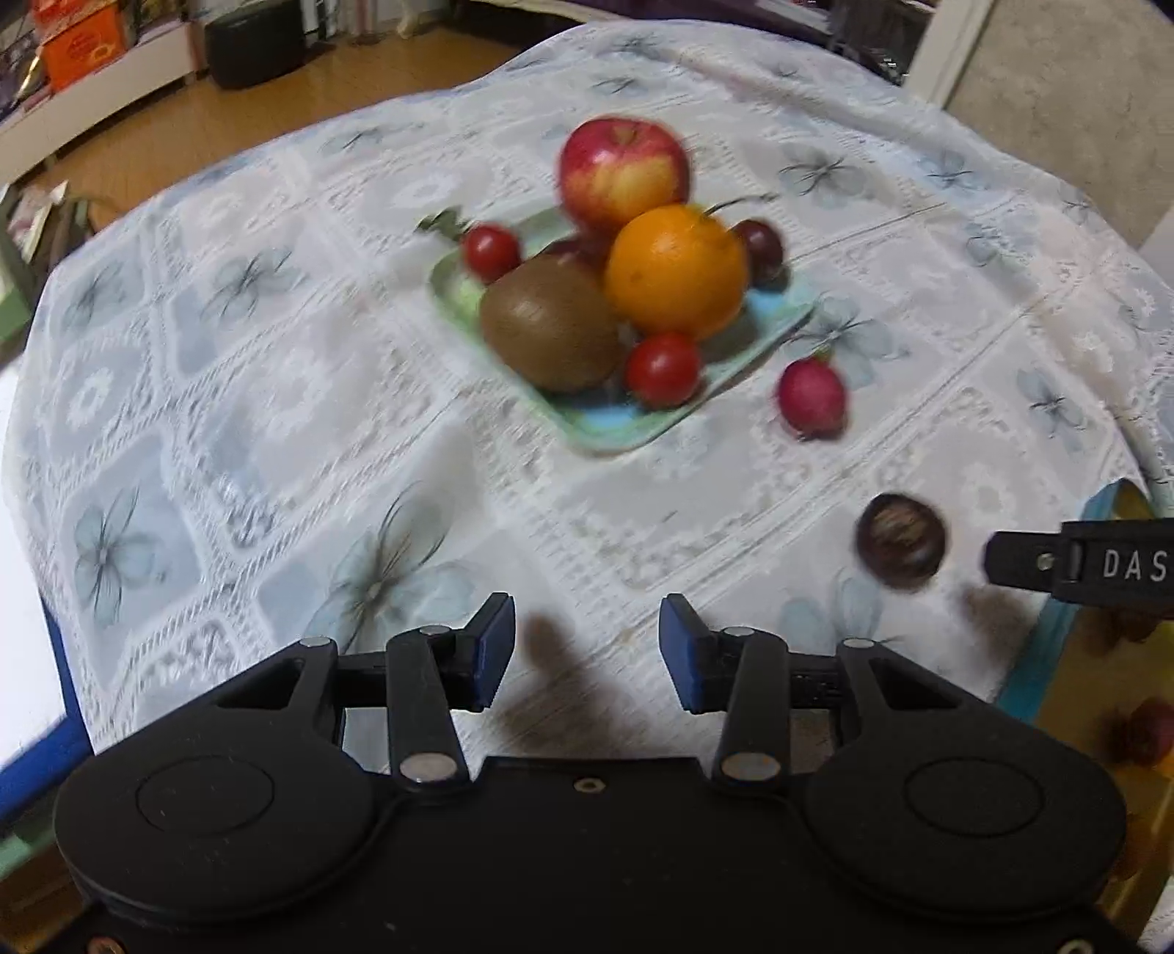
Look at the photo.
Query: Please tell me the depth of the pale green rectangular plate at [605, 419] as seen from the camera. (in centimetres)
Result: 23.4 centimetres, roughly.
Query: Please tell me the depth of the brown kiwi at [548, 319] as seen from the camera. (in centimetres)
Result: 20.9 centimetres, roughly.
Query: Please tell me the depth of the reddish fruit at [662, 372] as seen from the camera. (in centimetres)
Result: 22.5 centimetres, roughly.
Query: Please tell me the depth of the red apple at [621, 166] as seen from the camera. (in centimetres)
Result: 23.5 centimetres, roughly.
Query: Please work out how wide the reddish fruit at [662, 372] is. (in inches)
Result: Roughly 1.3 inches.
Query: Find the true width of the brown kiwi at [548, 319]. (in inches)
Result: Best guess: 1.9 inches.
